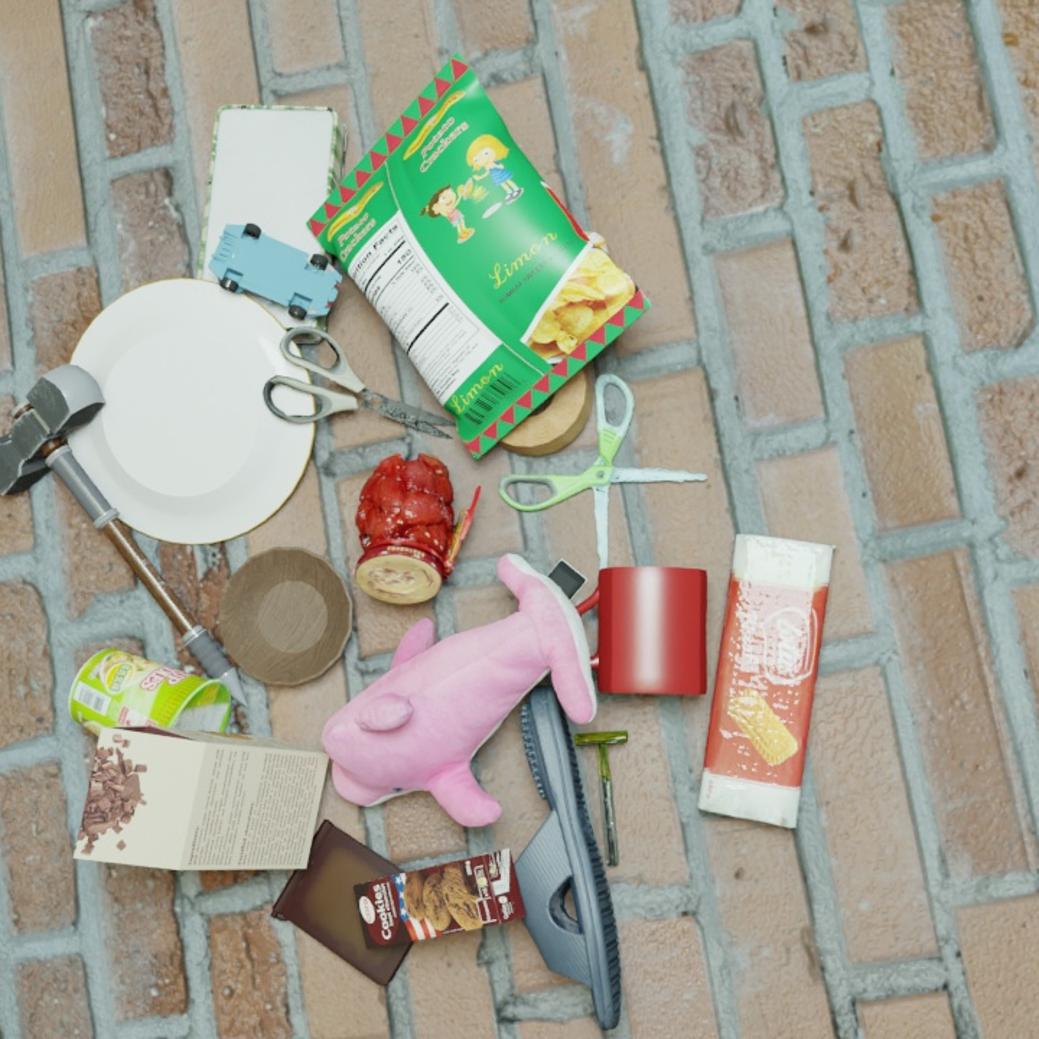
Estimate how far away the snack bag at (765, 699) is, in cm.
103.7
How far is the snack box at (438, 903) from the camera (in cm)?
101.9
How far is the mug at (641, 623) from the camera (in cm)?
103.8
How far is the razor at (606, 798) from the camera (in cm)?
105.8
